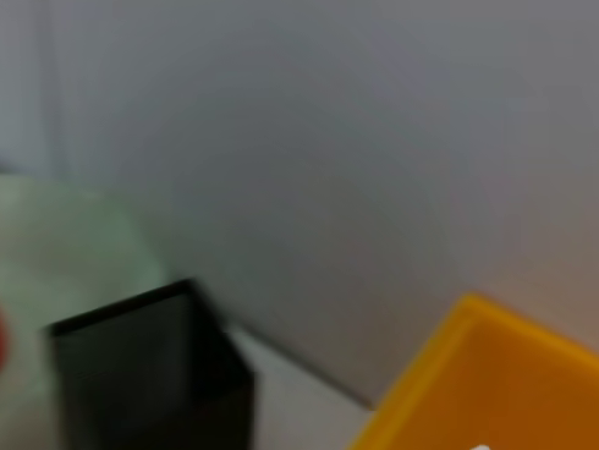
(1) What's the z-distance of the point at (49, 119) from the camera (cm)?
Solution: ~52.0 cm
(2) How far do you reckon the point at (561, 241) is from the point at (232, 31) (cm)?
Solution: ~19.3 cm
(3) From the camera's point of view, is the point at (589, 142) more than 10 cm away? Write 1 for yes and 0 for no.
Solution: 1
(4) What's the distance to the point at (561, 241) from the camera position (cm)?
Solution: ~33.5 cm
